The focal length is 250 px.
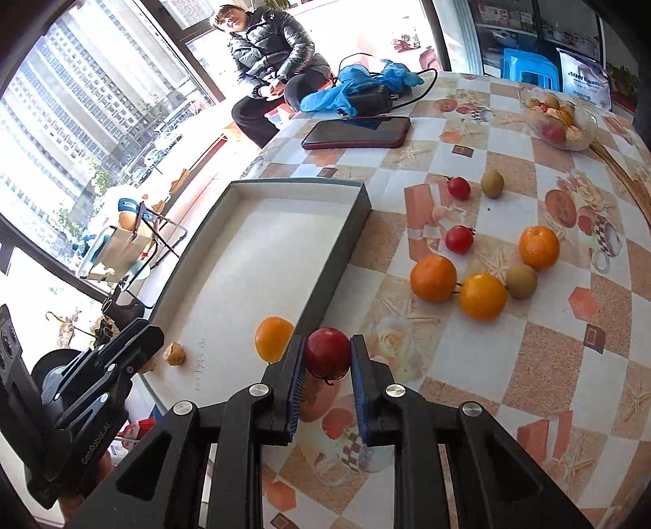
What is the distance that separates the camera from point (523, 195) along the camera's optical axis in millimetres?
188

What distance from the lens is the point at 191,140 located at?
5.595 ft

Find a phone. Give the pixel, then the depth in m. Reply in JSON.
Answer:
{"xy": [357, 132], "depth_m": 0.316}

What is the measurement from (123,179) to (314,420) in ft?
8.833

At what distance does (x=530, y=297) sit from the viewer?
15.1 cm

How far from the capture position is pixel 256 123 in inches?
47.27

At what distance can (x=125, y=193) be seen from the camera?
938 millimetres

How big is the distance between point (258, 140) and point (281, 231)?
1330mm

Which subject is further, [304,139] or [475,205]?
[304,139]

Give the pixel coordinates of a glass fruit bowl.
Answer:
[560, 118]

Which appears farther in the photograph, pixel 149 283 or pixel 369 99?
pixel 149 283

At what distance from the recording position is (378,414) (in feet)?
0.235

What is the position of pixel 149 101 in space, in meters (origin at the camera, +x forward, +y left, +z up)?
(1.552, 1.797, 1.767)

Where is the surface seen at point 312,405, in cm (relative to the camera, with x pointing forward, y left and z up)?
(18.2, 1.3, -10.2)

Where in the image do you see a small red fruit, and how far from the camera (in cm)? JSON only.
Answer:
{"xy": [328, 353], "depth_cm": 11.1}

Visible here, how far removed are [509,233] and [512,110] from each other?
0.257 metres

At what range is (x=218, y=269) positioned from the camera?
293 millimetres

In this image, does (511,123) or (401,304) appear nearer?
(401,304)

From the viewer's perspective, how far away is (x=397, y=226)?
228mm

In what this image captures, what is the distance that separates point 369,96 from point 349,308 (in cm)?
33.2
